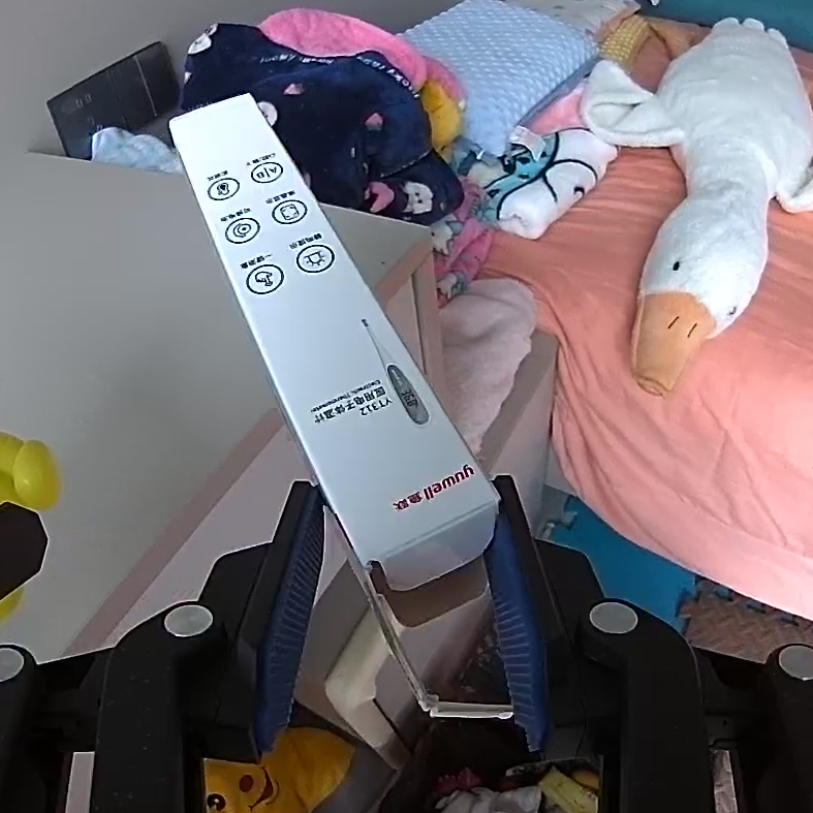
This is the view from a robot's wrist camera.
If I drag the yellow plush at pixel column 261, row 802 straight toward the white goose plush at pixel column 732, row 106, which way does it move in the image, left or right?
Right
To close the gap between the white goose plush at pixel column 732, row 106 and the yellow plush at pixel column 261, row 802 by moving only the white goose plush at pixel column 732, row 106, which way should the arm slide it in the image, left or right?
Left
